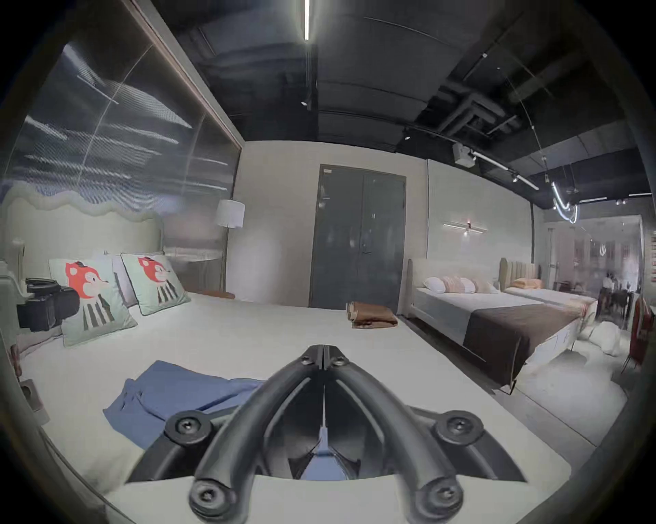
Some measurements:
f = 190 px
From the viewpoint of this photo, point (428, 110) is 257.4 cm away.
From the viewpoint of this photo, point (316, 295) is 297.3 cm away.
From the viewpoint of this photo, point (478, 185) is 298.5 cm away.
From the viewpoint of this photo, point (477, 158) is 299.7 cm away.
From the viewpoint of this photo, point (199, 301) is 115.0 cm away.
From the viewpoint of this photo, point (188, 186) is 167.4 cm away.
